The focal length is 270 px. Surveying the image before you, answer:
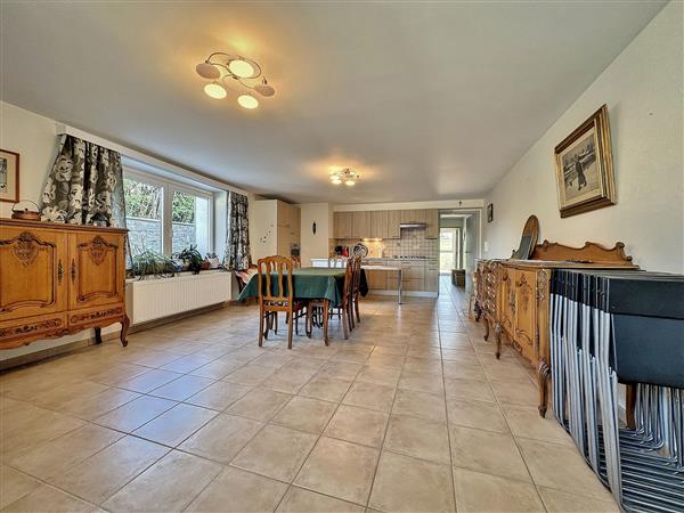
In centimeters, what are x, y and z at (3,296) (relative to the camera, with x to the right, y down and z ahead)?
(-262, 31, 207)

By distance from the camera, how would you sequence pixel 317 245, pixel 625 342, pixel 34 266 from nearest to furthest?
pixel 625 342, pixel 34 266, pixel 317 245

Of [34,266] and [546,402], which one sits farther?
[34,266]

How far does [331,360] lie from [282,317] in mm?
2052

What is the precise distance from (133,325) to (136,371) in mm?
1425

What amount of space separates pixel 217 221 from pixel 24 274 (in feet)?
10.5

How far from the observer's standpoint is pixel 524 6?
135 cm

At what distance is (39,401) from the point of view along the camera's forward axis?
1826 millimetres

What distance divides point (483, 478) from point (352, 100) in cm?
258

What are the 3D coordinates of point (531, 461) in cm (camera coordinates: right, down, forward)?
(93, 100, 131)

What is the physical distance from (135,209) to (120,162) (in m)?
0.72

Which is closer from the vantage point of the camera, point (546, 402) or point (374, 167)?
point (546, 402)

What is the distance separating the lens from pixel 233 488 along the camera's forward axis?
3.79ft

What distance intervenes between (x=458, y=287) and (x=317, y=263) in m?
4.62

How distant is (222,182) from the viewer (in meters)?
5.04

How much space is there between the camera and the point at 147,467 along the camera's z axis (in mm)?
1266

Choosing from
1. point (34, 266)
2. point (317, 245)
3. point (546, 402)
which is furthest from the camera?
point (317, 245)

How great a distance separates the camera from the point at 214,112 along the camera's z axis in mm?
2449

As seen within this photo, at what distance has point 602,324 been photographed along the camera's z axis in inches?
44.4

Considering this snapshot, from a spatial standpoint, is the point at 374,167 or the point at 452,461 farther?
the point at 374,167

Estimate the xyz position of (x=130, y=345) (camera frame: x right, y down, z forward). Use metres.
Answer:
(-2.37, 1.00, 2.99)

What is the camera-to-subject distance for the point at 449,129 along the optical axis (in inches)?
108

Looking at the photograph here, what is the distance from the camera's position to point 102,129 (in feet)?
9.39
